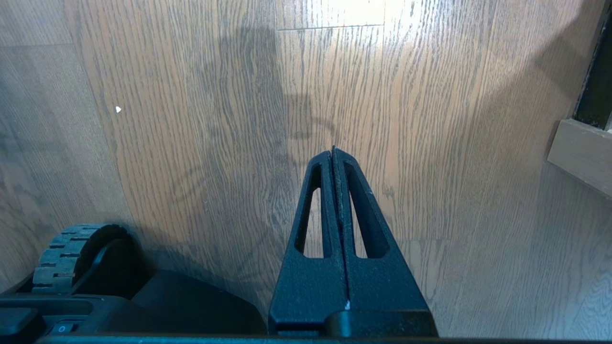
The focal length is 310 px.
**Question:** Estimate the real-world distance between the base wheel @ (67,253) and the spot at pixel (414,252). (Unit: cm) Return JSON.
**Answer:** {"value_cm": 48.9}

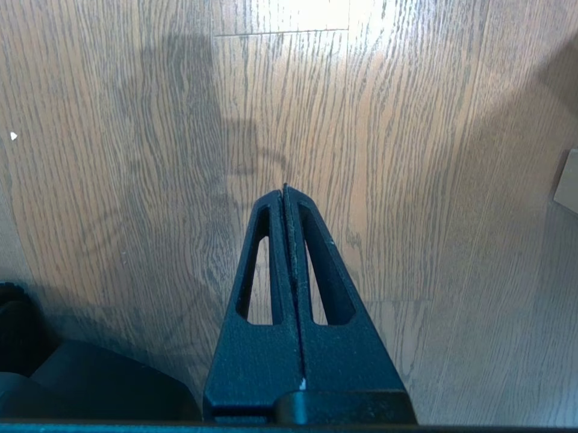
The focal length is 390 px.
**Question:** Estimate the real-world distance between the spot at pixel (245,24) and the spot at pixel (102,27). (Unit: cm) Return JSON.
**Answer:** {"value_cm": 13.6}

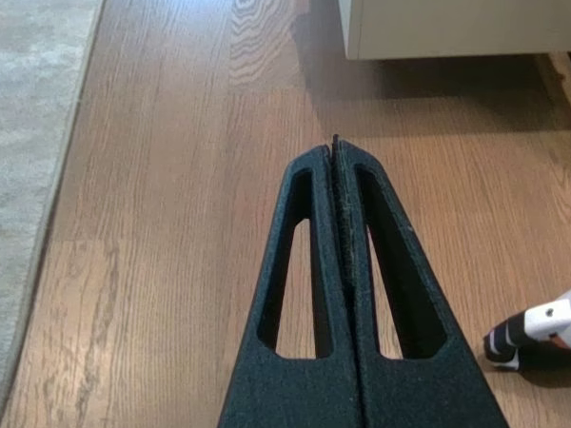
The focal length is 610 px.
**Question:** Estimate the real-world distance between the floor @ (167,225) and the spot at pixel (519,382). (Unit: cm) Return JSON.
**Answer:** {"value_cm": 53.9}

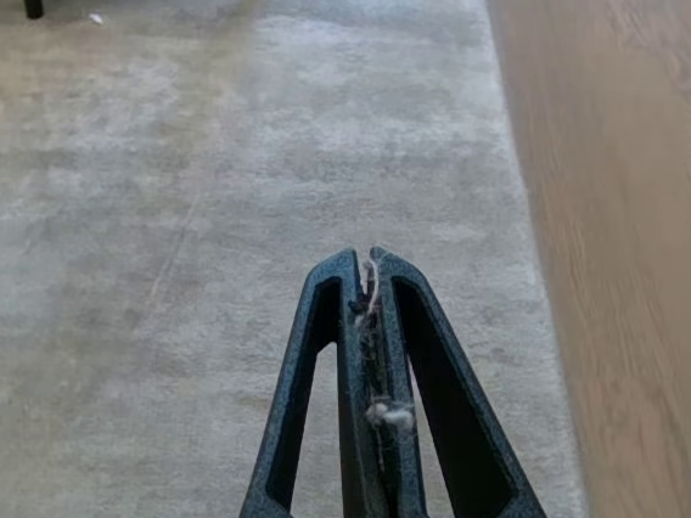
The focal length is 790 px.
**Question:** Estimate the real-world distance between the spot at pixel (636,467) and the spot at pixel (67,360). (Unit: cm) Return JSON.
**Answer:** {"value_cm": 61.5}

